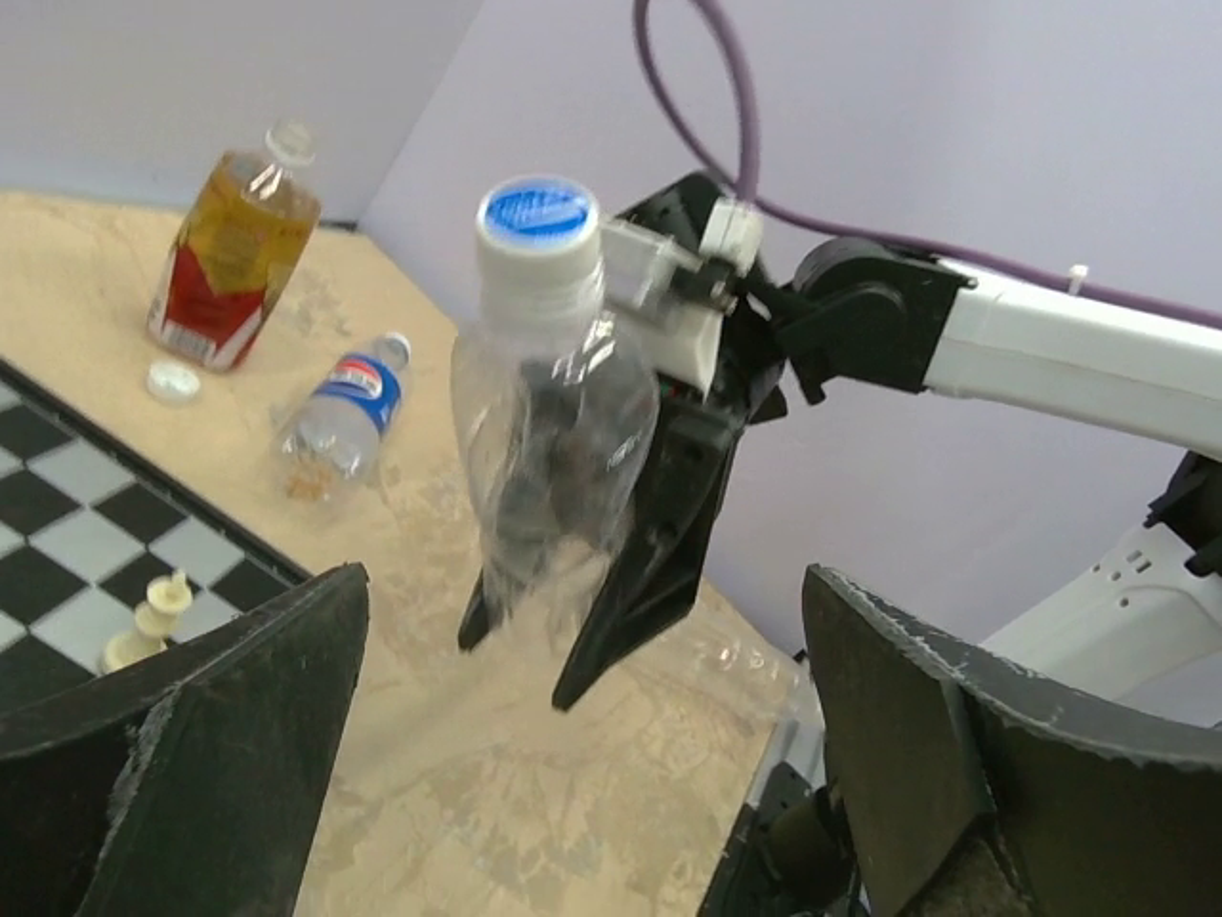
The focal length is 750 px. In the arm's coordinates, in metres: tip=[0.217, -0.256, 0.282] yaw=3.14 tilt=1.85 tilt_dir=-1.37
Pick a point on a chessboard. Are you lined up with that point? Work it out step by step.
Chessboard: at (96, 524)
Spot straight below the gripper: below the image
Offset right in the image ≈ -0.144 m
Offset up in the image ≈ 0.198 m
Image right, in the arm's axes = (cos(yaw), sin(yaw)) = (cos(3.14), sin(3.14)) = (-1.000, 0.002)
Image up, in the arm's axes = (-sin(yaw), cos(yaw)) = (-0.002, -1.000)
Move = offset right × image right + offset up × image up = -0.144 × (-1.000, 0.002) + 0.198 × (-0.002, -1.000) = (0.144, -0.198) m
Goal = tip + move = (0.217, -0.256) + (0.144, -0.198) = (0.361, -0.454) m
Length of the move = √(0.144² + (-0.198)²) = 0.245 m
Lined up (within 0.02 m)? 0.245 ≥ 0.02, so no
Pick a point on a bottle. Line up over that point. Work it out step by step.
Bottle: at (249, 228)
Spot straight below the gripper: below the image
Offset right in the image ≈ -0.189 m
Offset up in the image ≈ 0.386 m
Image right, in the arm's axes = (cos(yaw), sin(yaw)) = (cos(3.14), sin(3.14)) = (-1.000, 0.002)
Image up, in the arm's axes = (-sin(yaw), cos(yaw)) = (-0.002, -1.000)
Move = offset right × image right + offset up × image up = -0.189 × (-1.000, 0.002) + 0.386 × (-0.002, -1.000) = (0.188, -0.386) m
Goal = tip + move = (0.217, -0.256) + (0.188, -0.386) = (0.405, -0.642) m
Length of the move = √(0.188² + (-0.386)²) = 0.429 m
Lined up to begin with (within 0.02 m)? 0.429 ≥ 0.02, so no
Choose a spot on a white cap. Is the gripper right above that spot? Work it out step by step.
White cap: at (537, 220)
Spot straight below the gripper: below the image
Offset right in the image ≈ -0.043 m
Offset up in the image ≈ 0.067 m
Image right, in the arm's axes = (cos(yaw), sin(yaw)) = (cos(3.14), sin(3.14)) = (-1.000, 0.002)
Image up, in the arm's axes = (-sin(yaw), cos(yaw)) = (-0.002, -1.000)
Move = offset right × image right + offset up × image up = -0.043 × (-1.000, 0.002) + 0.067 × (-0.002, -1.000) = (0.043, -0.067) m
Goal = tip + move = (0.217, -0.256) + (0.043, -0.067) = (0.260, -0.323) m
Length of the move = √(0.043² + (-0.067)²) = 0.080 m
Lined up (within 0.02 m)? 0.080 ≥ 0.02, so no
